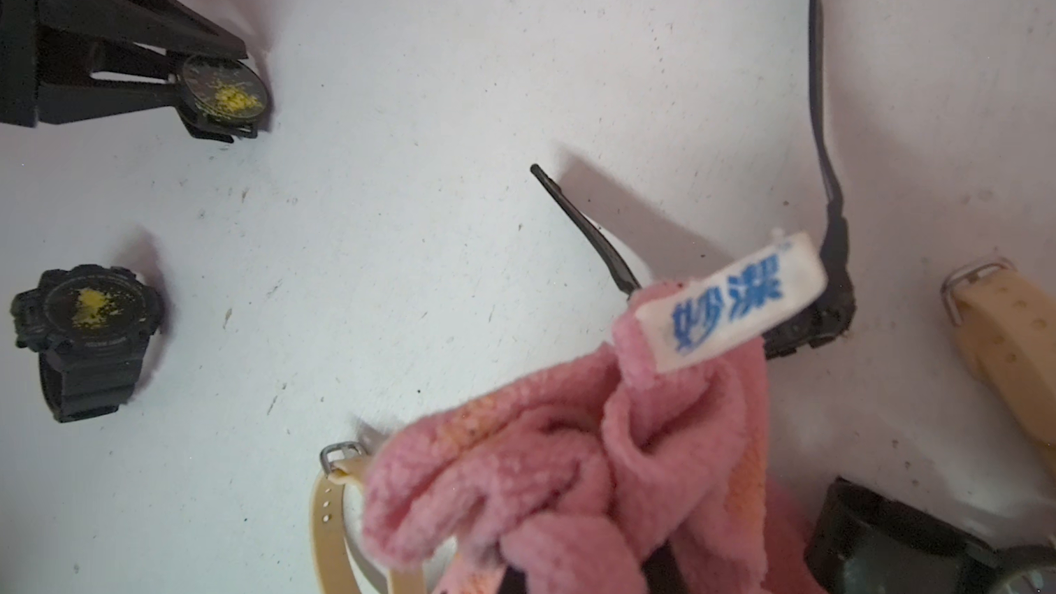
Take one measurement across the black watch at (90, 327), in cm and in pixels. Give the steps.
Physical size ≈ 7.6 cm
Opposite edges: (80, 266), (104, 413)
Size in pixels = √((104 − 80)² + (413 − 266)²) = 149 px
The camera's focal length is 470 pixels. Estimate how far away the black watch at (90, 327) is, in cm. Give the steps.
Depth = focal length × physical size ÷ size in pixels = 470 × 7.6 ÷ 149 = 24.0 cm
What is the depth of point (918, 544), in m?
0.131
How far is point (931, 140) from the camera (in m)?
0.156
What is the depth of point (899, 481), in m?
0.146
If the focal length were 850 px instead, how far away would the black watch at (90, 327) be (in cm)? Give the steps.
Depth = focal length × physical size ÷ size in pixels = 850 × 7.6 ÷ 149 = 43.4 cm
